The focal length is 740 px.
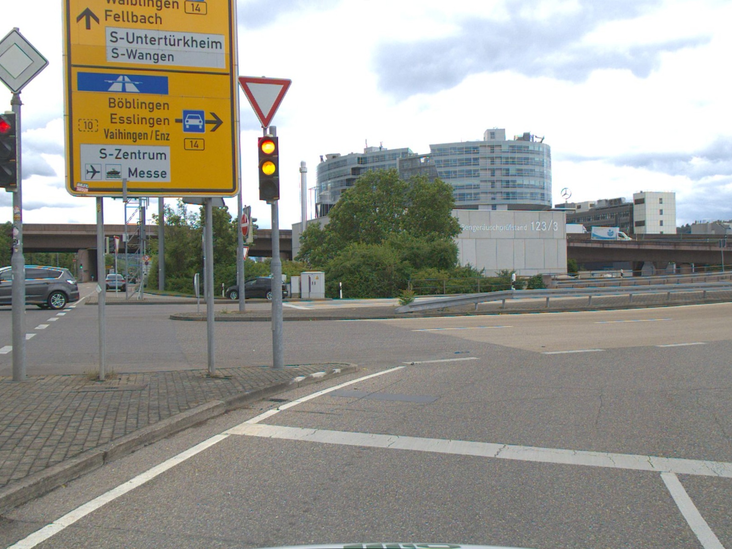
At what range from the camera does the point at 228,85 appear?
402 inches

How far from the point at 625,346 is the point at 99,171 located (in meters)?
10.8

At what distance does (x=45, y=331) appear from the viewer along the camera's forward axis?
62.3ft

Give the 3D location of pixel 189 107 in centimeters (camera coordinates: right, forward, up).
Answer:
(-242, 1011, 218)

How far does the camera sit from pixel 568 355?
13.6 m

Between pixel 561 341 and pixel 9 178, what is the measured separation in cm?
1141

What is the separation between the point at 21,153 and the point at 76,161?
0.69 meters

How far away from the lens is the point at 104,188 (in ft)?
31.8

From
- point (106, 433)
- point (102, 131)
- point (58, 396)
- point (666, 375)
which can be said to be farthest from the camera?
point (666, 375)

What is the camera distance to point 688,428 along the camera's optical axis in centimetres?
726

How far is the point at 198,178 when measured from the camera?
1008 cm

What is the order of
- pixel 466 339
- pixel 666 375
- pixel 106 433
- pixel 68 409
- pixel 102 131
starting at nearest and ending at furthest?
pixel 106 433 < pixel 68 409 < pixel 102 131 < pixel 666 375 < pixel 466 339

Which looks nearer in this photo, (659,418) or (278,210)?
(659,418)

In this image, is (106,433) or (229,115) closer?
(106,433)

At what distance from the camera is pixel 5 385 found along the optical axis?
9.29 metres

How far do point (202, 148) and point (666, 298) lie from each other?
2530 centimetres

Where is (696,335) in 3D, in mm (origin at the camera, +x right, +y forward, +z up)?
(7812, 17524, -1372)

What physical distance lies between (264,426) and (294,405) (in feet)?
3.84

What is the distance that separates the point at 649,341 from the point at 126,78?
1206 cm

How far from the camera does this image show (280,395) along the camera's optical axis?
9094mm

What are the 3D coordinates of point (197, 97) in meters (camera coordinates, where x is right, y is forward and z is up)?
(-2.30, 10.09, 2.31)

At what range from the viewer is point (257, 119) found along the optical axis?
10777mm

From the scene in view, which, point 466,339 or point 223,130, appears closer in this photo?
point 223,130
